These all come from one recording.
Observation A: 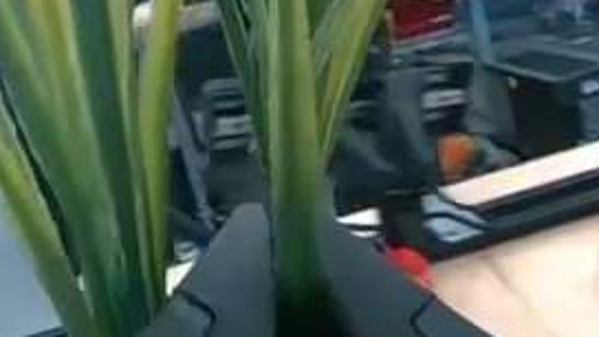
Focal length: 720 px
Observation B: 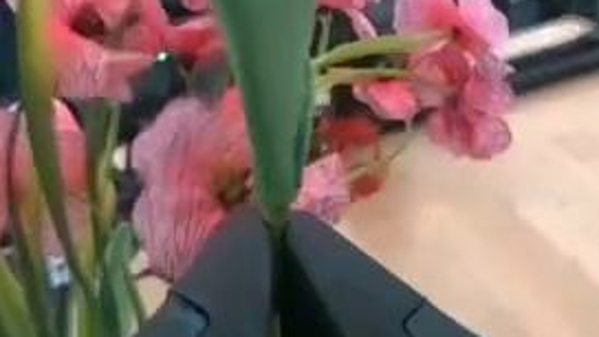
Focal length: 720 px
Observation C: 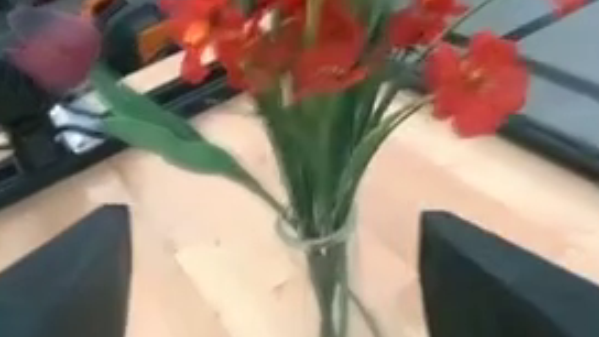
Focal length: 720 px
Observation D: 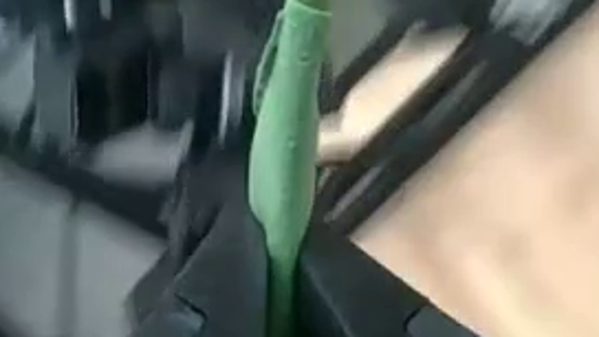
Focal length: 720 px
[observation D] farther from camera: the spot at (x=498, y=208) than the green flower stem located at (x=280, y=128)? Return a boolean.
True
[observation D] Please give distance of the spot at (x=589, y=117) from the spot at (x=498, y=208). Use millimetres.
Straight line: 109 mm.
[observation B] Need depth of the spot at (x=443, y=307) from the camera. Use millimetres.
Somewhere near 584 mm.
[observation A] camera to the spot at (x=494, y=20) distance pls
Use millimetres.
It's 3633 mm away.
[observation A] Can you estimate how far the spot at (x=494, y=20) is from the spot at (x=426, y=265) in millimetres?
Somewhere around 3047 mm.
